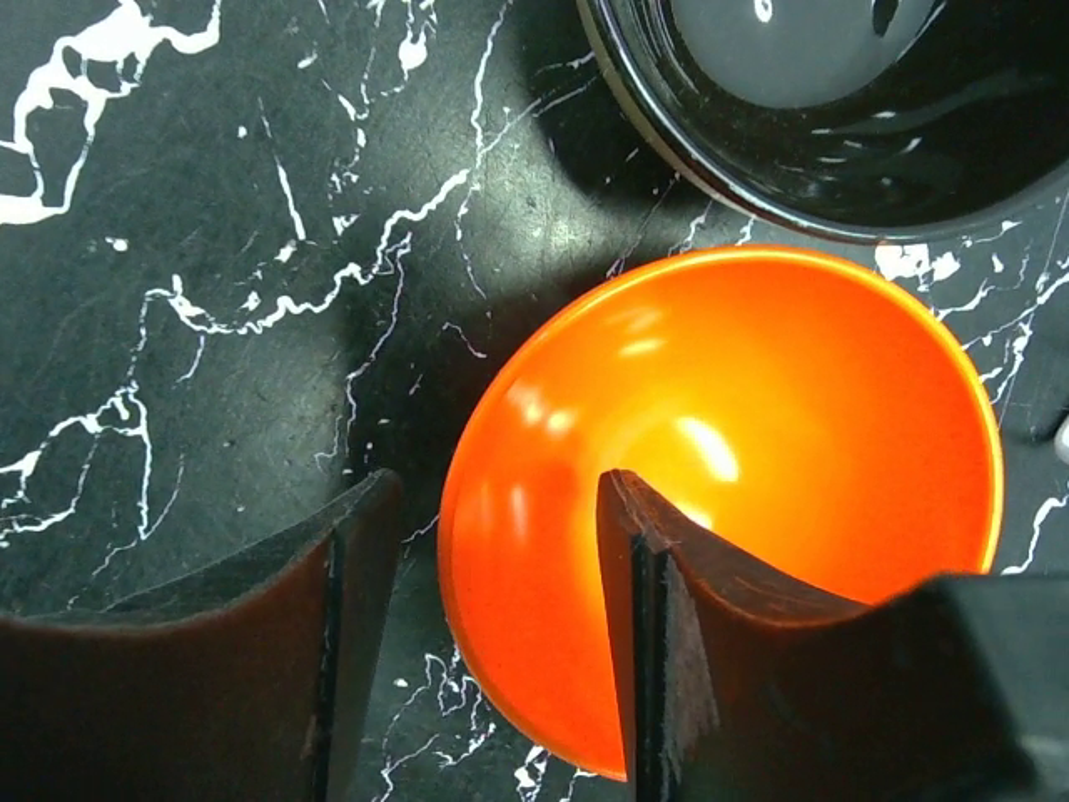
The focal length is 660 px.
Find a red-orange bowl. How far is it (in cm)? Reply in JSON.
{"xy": [774, 385], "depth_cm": 15.0}
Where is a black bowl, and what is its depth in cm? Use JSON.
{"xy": [856, 121], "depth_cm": 13.8}
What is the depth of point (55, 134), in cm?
14.6
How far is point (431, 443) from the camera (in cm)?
17.2
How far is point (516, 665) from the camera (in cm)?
13.8
